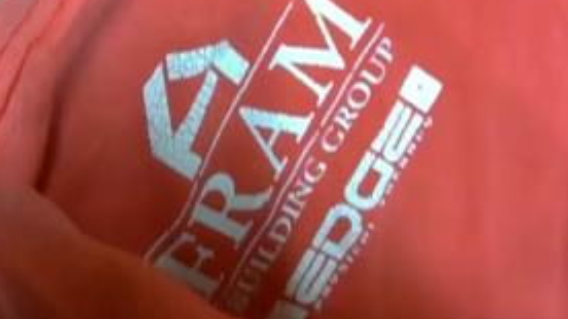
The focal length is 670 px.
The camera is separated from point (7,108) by 15 cm.
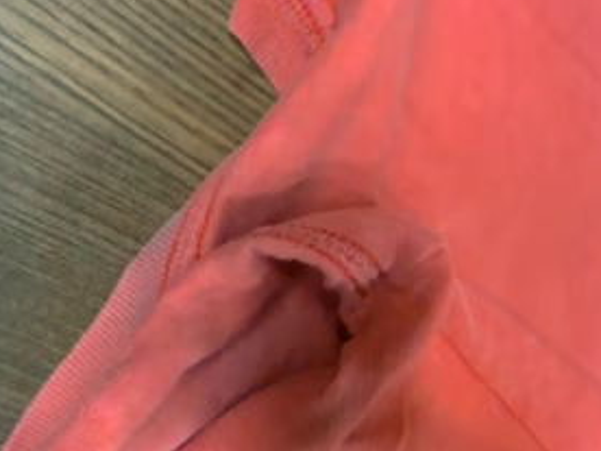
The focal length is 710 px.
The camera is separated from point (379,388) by 18 cm.
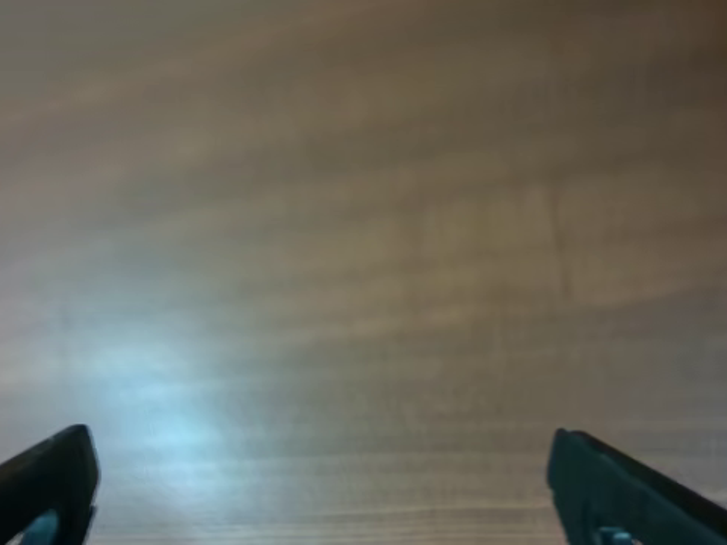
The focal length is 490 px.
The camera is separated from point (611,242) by 36 cm.
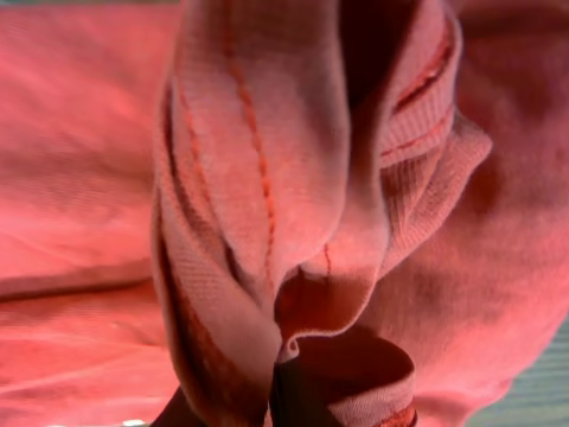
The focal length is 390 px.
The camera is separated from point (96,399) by 14 cm.
